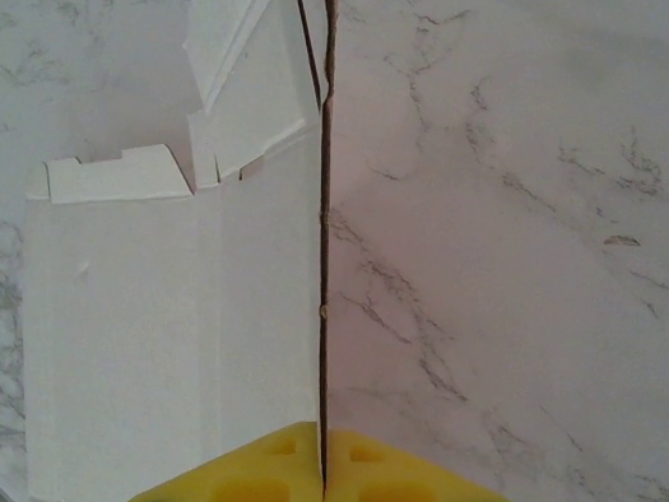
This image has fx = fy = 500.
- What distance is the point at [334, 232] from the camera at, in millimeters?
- 284mm.
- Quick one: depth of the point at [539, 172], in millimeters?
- 256mm.
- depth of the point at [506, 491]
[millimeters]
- 237mm.
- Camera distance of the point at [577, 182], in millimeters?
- 250mm.
